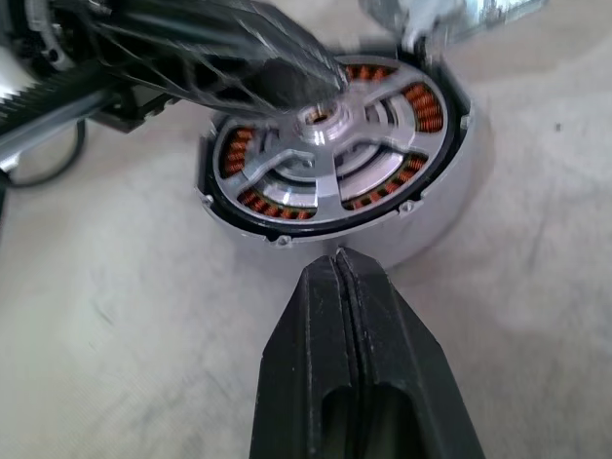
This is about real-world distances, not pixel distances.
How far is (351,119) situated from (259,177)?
3.0cm

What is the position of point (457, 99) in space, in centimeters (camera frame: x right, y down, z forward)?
(4.0, -3.4, 10.1)

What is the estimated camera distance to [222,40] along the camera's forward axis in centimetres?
8.2

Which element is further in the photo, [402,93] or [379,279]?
[402,93]

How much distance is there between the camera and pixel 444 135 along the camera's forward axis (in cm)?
9.5

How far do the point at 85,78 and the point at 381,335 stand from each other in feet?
0.294

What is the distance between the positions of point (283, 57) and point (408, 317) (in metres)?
0.060

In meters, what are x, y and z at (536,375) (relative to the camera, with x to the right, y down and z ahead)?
(0.047, 0.030, 0.079)

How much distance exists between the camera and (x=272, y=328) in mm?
97

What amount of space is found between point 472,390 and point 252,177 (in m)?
0.073

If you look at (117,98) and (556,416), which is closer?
(556,416)

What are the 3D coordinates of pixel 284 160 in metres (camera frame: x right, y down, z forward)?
(-0.006, -0.019, 0.107)

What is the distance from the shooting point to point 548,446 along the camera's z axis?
72 millimetres

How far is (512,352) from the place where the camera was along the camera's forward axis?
0.082 meters

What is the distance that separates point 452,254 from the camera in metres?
0.098

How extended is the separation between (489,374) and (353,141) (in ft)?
0.211

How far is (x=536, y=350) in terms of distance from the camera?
8.1cm

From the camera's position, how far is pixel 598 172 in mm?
94

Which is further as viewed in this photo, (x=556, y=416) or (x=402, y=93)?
(x=402, y=93)

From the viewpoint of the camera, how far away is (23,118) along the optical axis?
84mm

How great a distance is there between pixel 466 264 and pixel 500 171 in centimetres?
2.9
